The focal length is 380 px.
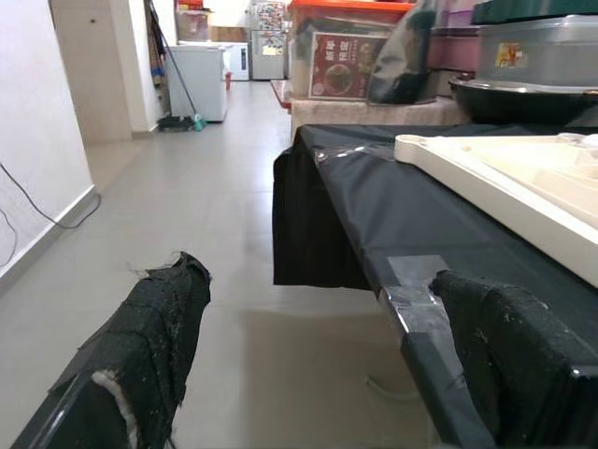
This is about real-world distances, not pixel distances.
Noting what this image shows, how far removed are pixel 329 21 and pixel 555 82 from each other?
61.8cm

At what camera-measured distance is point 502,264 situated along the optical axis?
362 millimetres

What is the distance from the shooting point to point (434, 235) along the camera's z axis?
41.0cm

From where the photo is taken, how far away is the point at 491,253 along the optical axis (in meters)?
0.378

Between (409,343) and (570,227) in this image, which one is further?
(570,227)

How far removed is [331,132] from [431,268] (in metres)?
0.507

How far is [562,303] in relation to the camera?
0.309 metres

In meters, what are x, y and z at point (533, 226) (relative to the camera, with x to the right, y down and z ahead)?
(0.238, 0.003, 0.391)

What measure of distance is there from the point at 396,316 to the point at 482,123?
889 mm

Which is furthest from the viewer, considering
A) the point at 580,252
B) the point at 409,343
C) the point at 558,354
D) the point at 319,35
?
the point at 319,35

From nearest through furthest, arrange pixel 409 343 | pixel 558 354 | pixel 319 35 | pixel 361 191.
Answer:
1. pixel 558 354
2. pixel 409 343
3. pixel 361 191
4. pixel 319 35

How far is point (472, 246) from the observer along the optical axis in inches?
15.38

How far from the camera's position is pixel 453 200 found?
492 millimetres

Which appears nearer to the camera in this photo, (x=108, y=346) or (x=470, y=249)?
(x=108, y=346)

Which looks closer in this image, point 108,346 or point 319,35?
point 108,346

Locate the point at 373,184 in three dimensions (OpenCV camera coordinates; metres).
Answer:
(0.102, -0.056, 0.543)

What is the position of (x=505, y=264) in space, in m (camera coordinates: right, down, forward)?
(0.194, 0.038, 0.363)

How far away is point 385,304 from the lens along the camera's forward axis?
12.38 inches

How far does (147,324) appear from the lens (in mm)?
70

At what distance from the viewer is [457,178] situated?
19.86 inches

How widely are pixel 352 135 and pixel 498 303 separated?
728 millimetres

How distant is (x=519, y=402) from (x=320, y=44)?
3.959 feet

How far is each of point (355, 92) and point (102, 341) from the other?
122.9 cm
